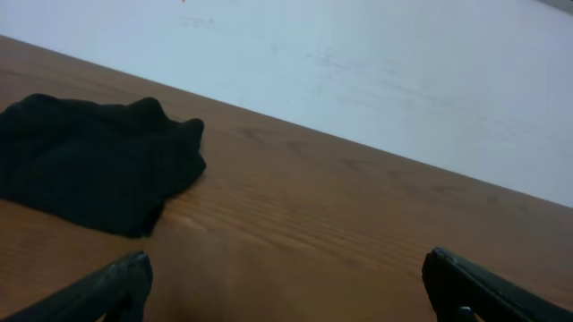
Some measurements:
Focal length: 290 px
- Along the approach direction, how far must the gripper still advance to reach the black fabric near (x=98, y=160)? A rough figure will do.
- about 0.18 metres
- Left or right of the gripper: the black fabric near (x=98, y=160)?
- left
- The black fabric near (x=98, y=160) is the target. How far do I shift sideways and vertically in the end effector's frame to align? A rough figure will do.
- left by 0.19 metres, down by 0.05 metres
